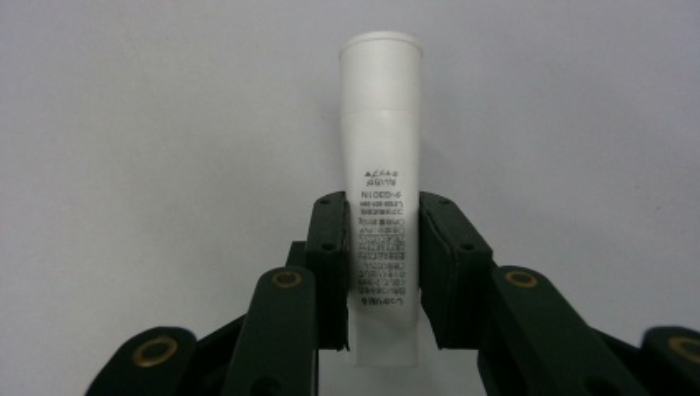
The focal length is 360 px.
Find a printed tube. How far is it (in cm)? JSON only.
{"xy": [380, 165], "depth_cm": 8.2}
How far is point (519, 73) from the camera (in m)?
0.141
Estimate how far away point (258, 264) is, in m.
0.140
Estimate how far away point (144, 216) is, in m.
0.149
